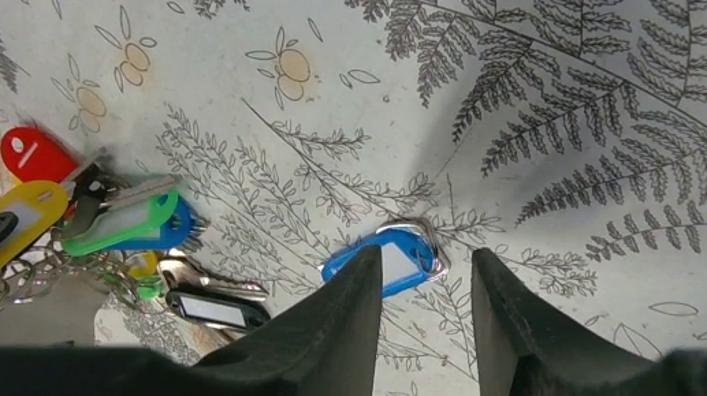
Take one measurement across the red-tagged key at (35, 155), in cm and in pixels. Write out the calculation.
True size ≈ 2.1 cm
Endpoints: (18, 176), (51, 138)
Size in the image = √((51 − 18)² + (176 − 138)²) = 50 px
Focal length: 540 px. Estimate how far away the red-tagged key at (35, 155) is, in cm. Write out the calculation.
Depth = focal length × true size / size in the image = 540 × 2.1 / 50 = 22.7 cm
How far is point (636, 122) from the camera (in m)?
0.126
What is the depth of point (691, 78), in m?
0.117
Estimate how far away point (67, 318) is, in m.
0.225
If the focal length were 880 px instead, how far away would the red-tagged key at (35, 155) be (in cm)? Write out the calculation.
Depth = focal length × true size / size in the image = 880 × 2.1 / 50 = 37.0 cm
